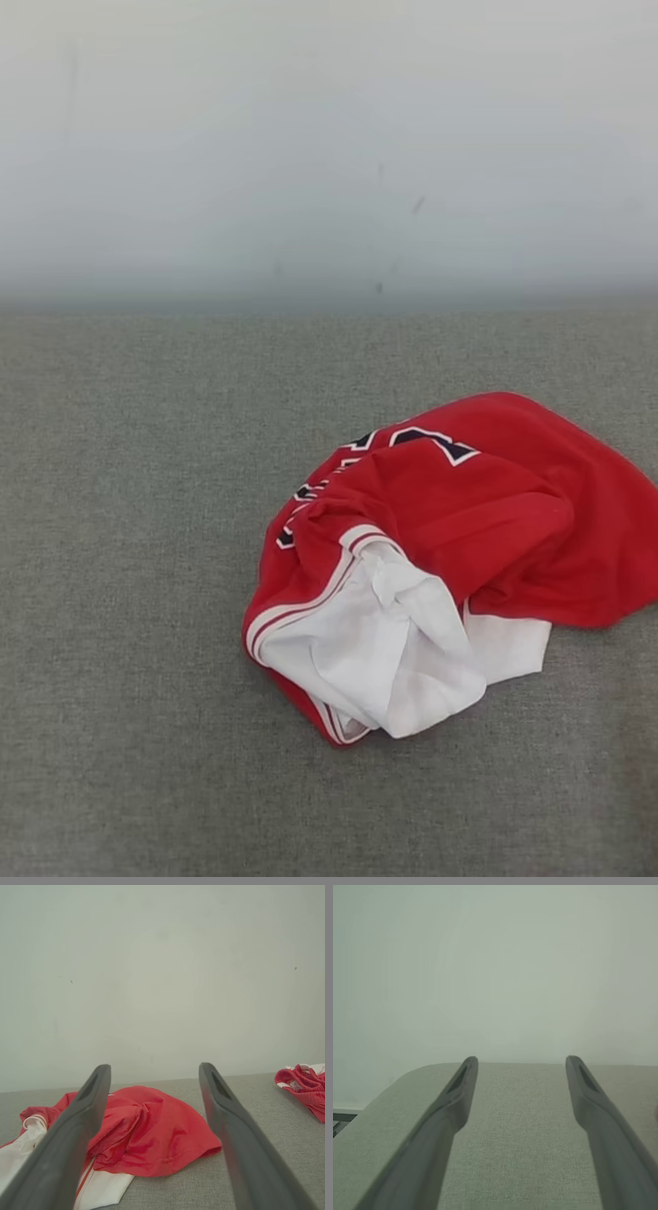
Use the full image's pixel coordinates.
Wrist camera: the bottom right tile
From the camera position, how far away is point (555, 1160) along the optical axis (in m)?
0.252

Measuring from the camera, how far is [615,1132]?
0.065 m

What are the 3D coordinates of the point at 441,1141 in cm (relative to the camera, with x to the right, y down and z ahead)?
(-1.7, 3.1, 7.2)

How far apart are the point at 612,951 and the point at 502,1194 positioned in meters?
0.600

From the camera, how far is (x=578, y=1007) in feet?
2.004

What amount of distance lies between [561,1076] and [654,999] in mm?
386

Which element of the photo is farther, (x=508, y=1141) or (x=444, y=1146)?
(x=508, y=1141)

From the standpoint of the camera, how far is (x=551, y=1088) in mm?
392

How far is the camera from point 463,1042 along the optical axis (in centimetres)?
70.9

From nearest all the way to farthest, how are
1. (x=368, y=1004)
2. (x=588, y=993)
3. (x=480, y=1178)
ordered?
(x=480, y=1178), (x=588, y=993), (x=368, y=1004)

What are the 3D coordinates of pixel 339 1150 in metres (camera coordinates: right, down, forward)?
(-0.220, 0.145, 0.318)

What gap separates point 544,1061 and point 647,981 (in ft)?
1.194

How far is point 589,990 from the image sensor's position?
23.20 inches

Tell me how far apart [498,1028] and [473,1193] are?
1.619ft

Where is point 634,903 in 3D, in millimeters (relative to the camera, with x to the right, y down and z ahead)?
(339, -355, 504)

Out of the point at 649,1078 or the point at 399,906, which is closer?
the point at 649,1078

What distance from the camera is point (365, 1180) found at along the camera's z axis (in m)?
0.263

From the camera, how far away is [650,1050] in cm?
61.3

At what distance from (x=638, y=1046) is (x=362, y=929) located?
0.859 meters

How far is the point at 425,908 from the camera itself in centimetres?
59.9

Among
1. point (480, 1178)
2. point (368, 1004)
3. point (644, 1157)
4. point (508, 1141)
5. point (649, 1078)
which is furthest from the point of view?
point (368, 1004)

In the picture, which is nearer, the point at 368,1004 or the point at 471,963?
the point at 471,963

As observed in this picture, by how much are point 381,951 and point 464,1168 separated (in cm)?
64.2
